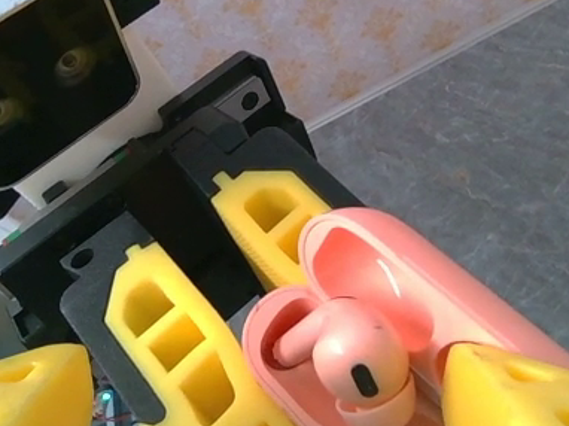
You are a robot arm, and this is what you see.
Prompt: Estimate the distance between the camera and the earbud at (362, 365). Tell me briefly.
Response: Depth: 9 cm.

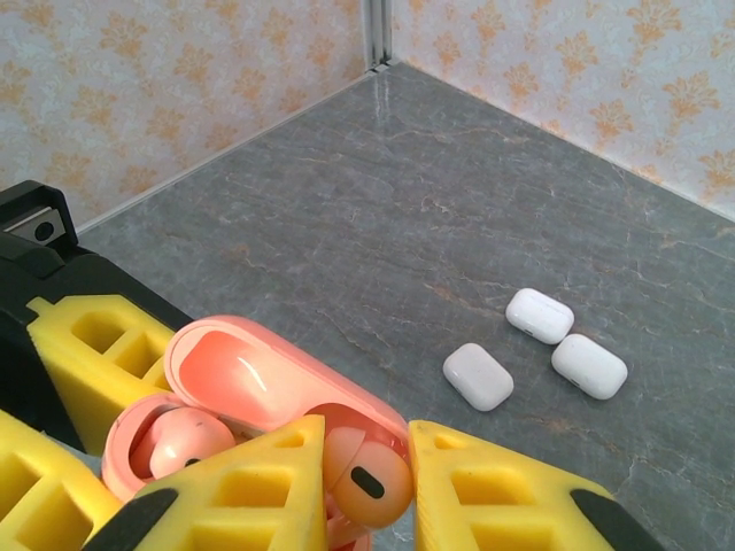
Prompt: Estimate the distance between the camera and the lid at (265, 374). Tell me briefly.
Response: Depth: 9 cm.

